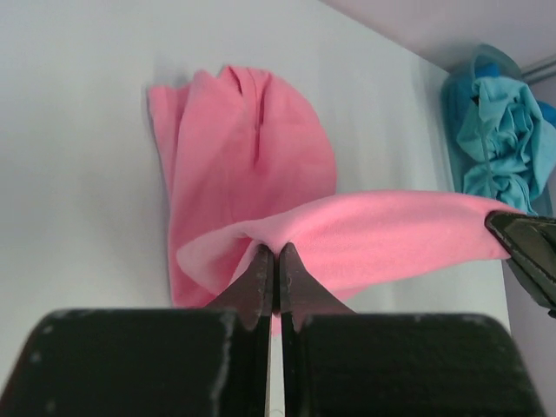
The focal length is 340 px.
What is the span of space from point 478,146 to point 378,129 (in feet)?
0.678

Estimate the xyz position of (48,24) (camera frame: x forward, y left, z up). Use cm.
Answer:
(26.0, 18.0, 14.0)

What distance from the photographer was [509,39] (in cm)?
57.3

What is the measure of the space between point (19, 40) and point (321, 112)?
0.992 feet

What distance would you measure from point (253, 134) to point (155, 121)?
93 millimetres

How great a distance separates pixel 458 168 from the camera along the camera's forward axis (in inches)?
24.03

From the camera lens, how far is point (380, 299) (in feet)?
1.451

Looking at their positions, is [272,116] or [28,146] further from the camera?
[272,116]

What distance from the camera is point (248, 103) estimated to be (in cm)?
33.4

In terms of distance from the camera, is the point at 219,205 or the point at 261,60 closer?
the point at 219,205

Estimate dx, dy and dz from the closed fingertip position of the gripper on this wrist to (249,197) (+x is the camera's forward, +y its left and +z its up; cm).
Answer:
(17.8, 3.0, 2.7)

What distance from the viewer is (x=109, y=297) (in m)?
0.258

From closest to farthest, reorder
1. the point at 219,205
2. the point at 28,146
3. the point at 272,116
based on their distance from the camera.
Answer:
the point at 28,146 → the point at 219,205 → the point at 272,116

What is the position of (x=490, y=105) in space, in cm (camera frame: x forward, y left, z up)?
(49.5, -30.4, 14.8)

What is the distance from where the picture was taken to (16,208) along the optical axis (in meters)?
0.232

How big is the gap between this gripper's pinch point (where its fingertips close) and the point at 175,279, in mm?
162

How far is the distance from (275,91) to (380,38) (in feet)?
0.929

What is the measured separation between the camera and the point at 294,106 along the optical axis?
363mm

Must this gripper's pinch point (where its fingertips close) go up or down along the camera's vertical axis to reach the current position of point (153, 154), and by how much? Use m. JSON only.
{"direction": "up", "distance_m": 0.064}

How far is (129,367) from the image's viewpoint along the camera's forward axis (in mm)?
31

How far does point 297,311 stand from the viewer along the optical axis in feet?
0.249

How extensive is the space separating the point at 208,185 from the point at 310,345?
0.902 ft

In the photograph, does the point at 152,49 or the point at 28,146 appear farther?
the point at 152,49

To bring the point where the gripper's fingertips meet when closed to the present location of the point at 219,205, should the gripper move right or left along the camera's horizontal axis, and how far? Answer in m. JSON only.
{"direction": "left", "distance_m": 0.054}

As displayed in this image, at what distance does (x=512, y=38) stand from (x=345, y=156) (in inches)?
15.58

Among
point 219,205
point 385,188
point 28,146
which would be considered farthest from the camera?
point 385,188

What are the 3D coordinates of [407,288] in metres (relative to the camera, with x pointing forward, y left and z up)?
(0.478, -0.176, -0.115)
